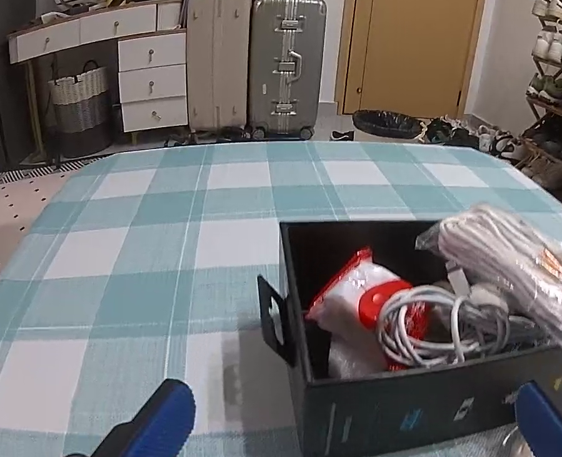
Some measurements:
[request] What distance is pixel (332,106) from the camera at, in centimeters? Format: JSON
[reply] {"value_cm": 237}
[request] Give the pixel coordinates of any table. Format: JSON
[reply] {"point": [122, 242]}
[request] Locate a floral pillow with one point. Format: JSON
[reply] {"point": null}
